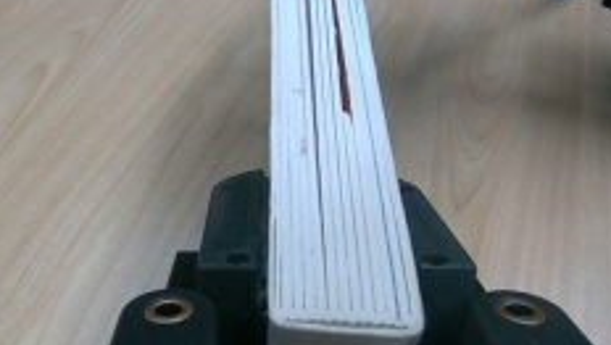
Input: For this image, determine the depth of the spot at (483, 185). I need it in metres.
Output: 0.255 metres
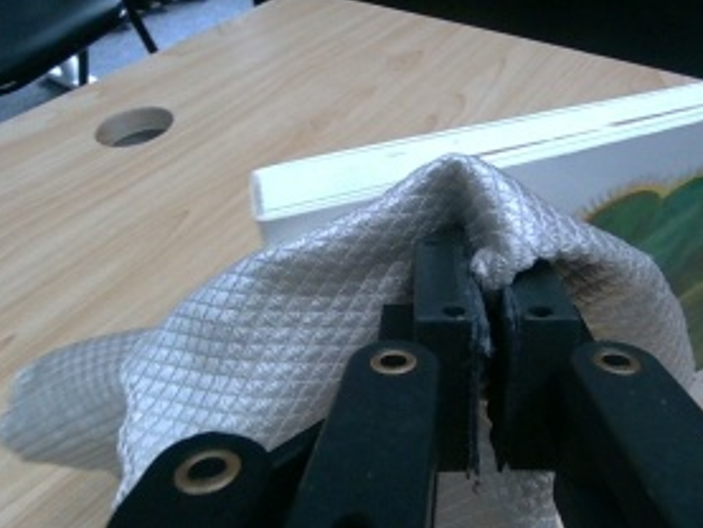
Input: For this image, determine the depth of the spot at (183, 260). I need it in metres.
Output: 0.282 metres
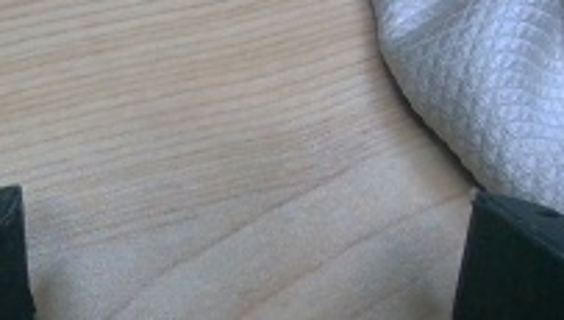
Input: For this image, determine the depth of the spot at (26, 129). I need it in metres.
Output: 0.115 metres
